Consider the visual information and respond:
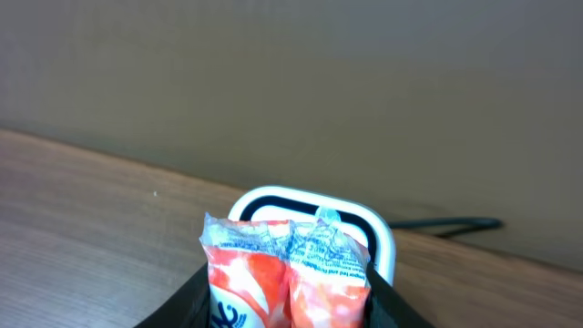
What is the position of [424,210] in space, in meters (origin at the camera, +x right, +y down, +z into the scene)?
(0.116, 0.040, 0.253)

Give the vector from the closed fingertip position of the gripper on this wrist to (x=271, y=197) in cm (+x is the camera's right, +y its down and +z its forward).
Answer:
(-1.0, -1.5, 7.4)

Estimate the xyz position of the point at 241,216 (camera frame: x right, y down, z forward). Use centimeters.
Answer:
(-2.6, 2.9, 16.3)

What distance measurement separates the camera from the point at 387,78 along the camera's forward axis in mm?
194

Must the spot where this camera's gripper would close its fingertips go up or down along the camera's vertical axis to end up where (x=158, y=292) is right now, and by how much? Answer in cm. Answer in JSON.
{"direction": "down", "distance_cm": 6.1}

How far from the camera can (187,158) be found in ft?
1.004

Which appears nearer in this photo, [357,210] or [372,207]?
[357,210]

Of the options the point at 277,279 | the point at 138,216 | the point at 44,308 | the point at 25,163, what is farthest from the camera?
the point at 25,163

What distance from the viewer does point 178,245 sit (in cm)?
24.6

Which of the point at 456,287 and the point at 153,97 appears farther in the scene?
the point at 153,97

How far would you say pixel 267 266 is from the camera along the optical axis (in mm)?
74

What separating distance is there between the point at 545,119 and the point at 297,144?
0.167 meters

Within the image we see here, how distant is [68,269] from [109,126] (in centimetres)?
15.0

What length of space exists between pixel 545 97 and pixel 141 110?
0.314 m

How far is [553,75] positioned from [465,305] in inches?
6.40

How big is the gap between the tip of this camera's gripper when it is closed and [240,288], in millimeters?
26

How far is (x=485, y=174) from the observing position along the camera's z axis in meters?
0.215

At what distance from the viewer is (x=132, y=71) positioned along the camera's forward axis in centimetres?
25.7

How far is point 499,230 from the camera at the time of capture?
0.241m

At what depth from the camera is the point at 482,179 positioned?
0.218m

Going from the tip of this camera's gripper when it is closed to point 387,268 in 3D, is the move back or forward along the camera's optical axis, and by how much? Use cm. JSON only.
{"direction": "forward", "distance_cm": 5.4}

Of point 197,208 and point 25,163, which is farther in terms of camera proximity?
point 25,163

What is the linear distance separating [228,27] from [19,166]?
28.5 centimetres

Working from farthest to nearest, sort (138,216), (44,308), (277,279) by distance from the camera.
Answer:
(138,216)
(44,308)
(277,279)

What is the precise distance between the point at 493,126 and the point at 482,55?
5.0 cm

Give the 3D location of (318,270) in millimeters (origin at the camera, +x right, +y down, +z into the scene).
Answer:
(7, 27, 73)

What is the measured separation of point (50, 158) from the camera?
0.323m
